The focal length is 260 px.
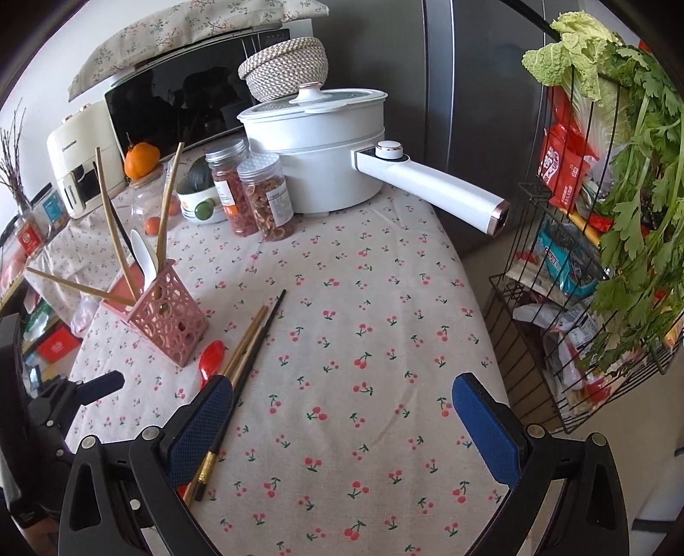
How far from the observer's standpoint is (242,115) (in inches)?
11.74

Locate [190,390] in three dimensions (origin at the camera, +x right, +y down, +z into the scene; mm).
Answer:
(-158, 92, 228)

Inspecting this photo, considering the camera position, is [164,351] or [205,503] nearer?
[205,503]

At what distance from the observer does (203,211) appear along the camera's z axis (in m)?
0.344

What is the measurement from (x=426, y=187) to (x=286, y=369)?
0.240 m

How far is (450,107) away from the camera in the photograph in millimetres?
360

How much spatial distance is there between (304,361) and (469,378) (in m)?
0.177

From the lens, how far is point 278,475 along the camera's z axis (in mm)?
177

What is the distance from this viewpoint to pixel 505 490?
0.141 meters

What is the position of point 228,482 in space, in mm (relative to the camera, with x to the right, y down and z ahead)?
(-99, 155, 171)

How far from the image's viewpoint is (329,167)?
0.324 meters

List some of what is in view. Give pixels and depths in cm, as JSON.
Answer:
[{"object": "long handle", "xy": [432, 184], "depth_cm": 25.4}, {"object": "bowl", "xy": [201, 205], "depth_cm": 34.1}, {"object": "pink perforated holder", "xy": [169, 319], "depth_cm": 22.2}, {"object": "white pot", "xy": [325, 141], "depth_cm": 29.4}]

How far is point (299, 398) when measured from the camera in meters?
0.222

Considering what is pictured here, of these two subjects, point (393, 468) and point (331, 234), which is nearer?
point (393, 468)

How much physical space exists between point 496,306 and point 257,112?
494mm

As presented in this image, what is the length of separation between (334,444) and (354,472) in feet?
0.097

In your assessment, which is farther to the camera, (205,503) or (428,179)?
(428,179)

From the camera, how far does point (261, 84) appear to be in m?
0.329
